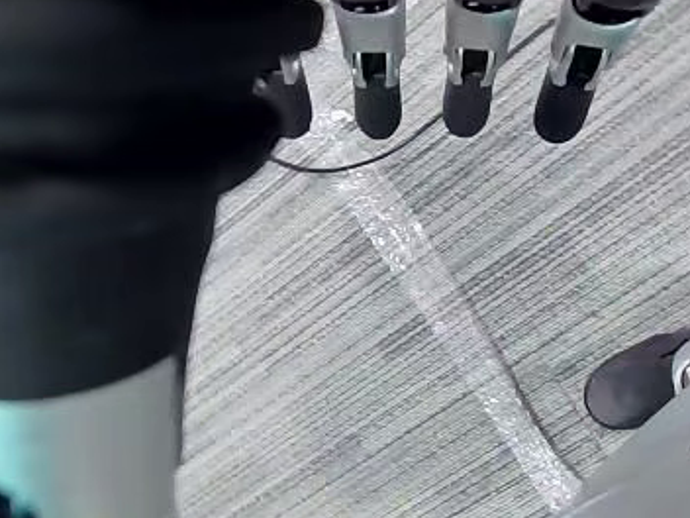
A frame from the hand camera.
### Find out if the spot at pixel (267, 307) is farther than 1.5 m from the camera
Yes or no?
no

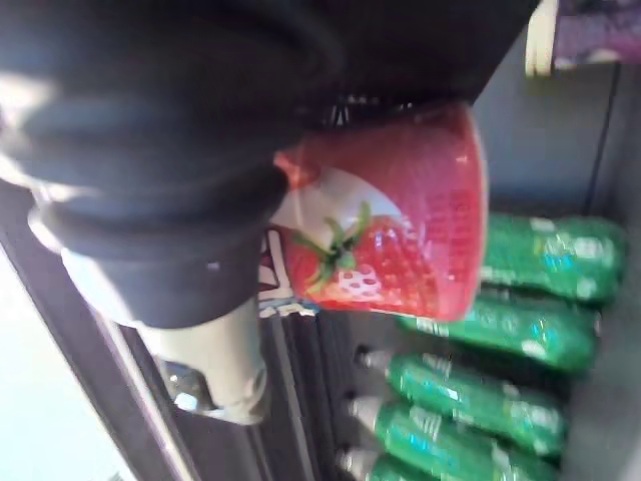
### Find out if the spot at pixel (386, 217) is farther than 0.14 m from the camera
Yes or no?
no

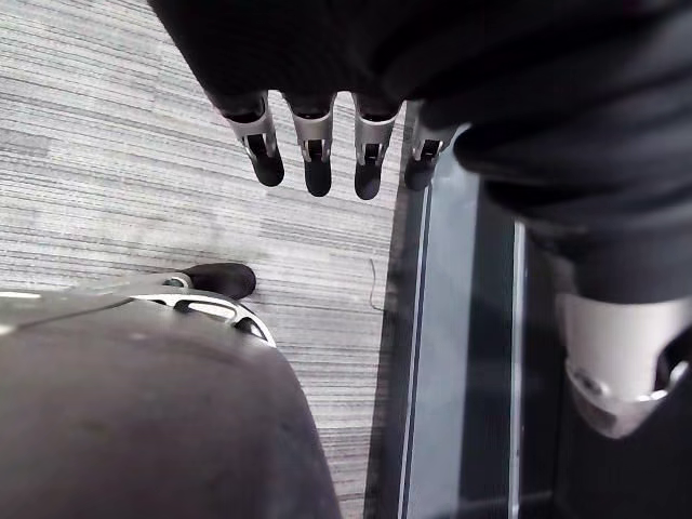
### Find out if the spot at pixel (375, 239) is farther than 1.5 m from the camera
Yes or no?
no

